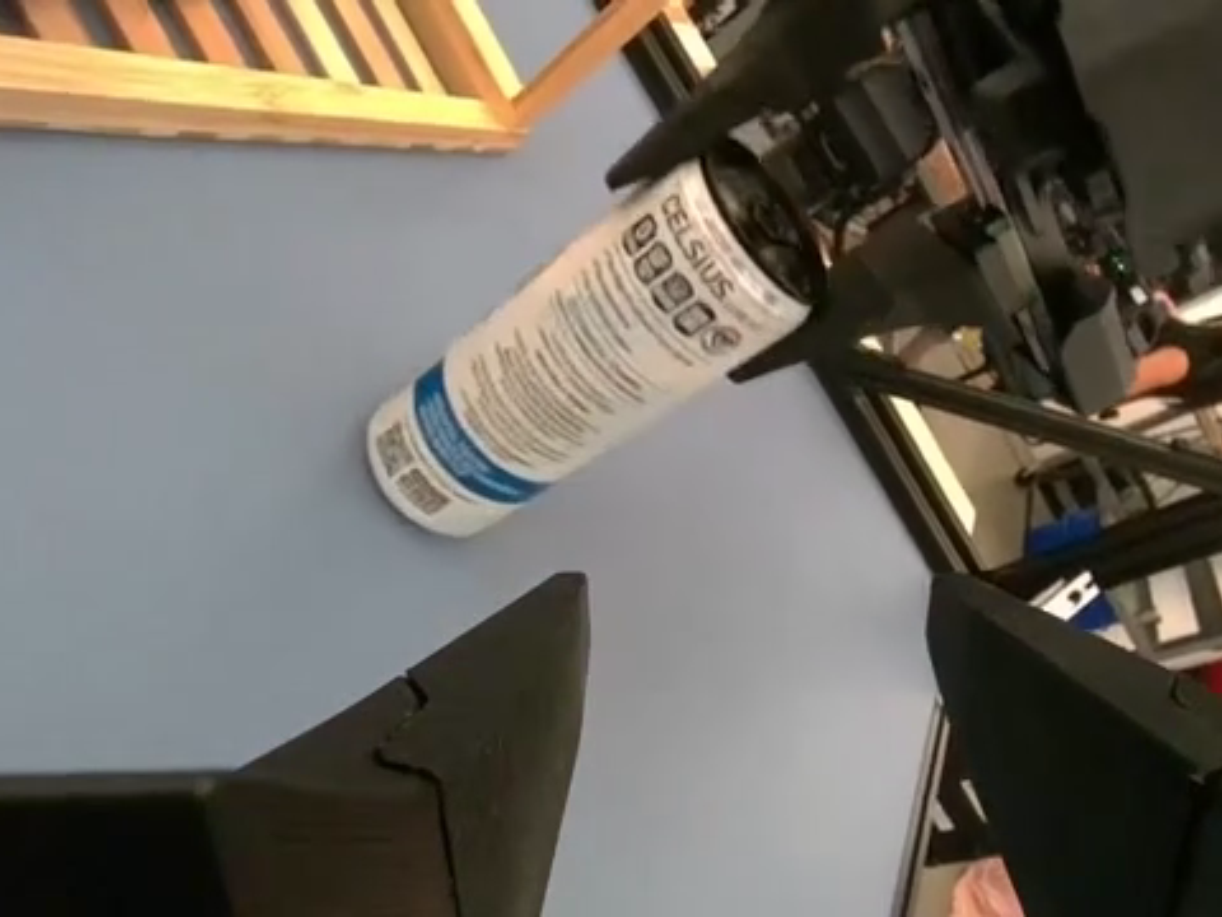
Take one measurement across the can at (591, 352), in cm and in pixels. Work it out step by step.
Real size ≈ 5.3 cm
Edges: (538, 271), (640, 427)
Apparent size = √((640 - 538)² + (427 - 271)²) = 186 px
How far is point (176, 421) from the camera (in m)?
0.23
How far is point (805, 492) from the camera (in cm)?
55.7
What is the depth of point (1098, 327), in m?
0.22
